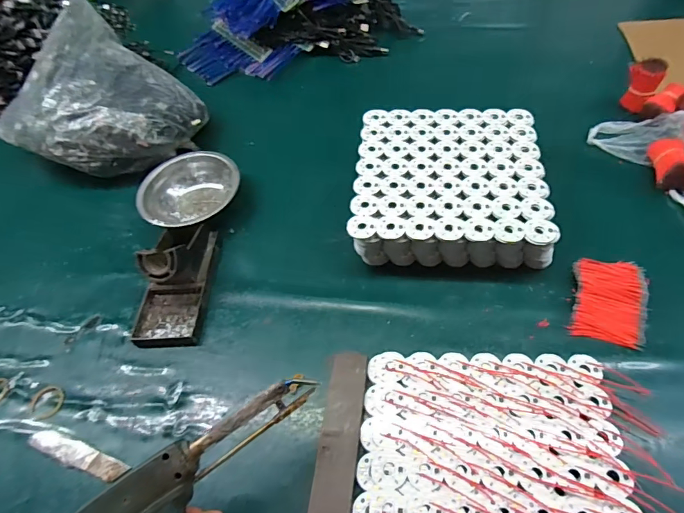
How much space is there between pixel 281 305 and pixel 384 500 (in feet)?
0.743

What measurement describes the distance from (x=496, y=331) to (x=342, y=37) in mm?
570

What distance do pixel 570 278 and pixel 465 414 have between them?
204 millimetres

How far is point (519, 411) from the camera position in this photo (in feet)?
1.252

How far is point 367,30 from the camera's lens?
79.4 centimetres

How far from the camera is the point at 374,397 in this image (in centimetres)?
40.8

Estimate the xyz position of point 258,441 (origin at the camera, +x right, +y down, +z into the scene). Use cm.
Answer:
(-7.6, 17.3, 41.0)

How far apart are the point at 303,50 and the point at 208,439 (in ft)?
2.178

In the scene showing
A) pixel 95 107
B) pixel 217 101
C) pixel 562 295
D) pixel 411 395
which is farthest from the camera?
pixel 217 101

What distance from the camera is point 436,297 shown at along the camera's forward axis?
1.563 feet

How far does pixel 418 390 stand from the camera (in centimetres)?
40.6

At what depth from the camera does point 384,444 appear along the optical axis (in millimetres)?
381

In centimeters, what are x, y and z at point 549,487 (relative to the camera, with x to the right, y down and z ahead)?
(17.0, 18.9, 34.3)

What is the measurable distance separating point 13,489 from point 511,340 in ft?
1.589

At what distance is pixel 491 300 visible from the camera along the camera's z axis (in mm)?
463

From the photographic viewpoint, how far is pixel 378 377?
0.418 meters

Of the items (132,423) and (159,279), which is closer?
(132,423)

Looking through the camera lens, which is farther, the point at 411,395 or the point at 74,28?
the point at 74,28

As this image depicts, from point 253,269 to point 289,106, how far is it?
1.036 feet

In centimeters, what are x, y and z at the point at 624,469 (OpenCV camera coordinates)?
(23.3, 17.6, 34.1)

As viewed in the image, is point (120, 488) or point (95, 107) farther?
point (95, 107)

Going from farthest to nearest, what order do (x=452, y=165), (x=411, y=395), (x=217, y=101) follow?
(x=217, y=101)
(x=452, y=165)
(x=411, y=395)

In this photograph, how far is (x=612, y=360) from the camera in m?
0.406
